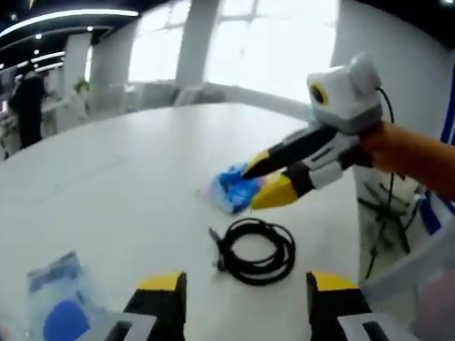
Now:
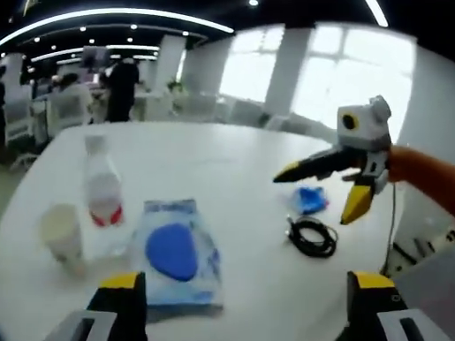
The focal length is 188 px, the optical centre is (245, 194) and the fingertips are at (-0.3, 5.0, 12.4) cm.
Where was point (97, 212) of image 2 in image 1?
out of view
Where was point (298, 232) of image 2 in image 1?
[230, 252]
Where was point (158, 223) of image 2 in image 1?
[45, 305]
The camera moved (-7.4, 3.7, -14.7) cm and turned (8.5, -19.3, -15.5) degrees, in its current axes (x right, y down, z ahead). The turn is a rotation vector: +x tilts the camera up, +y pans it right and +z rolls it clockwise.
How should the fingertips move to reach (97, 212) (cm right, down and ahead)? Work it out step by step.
Match in image 1: out of view, so can't triangulate
Depth ≈ 17.2 cm
Right of the camera ≈ -17.6 cm
Down from the camera ≈ 2.1 cm
From the fingertips = (right, down, depth) − fingertips = (-17.6, 2.1, 17.2) − (-0.3, 5.0, 12.4) = (-17.3, -2.9, 4.8) cm
Between the fingers? no
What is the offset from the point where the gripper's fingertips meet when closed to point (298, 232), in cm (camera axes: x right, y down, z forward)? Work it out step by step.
Match in image 1: (230, 252)
Lens distortion: small
Corrected for the turn = (230, 252) rotated by (-8.5, 19.3, 15.5) degrees = (274, 288)
Shift in y = 288 − 232 = 56 px
Pixels from centre = 288 − 194 = 94 px
Depth = (focal length × move down − pixels from centre × move ahead) ÷ shift = (188 × 3.7 − 94 × (-14.7)) ÷ 56 = (695.6 − (-1381.8)) ÷ 56 = 2077.4 ÷ 56 = 37.1 cm
Right of the camera ≈ 10.9 cm
Down from the camera ≈ 7.8 cm
From the fingertips = (right, down, depth) − fingertips = (10.9, 7.8, 37.1) − (-0.3, 5.0, 12.4) = (11.2, 2.8, 24.7) cm
Between the fingers? no
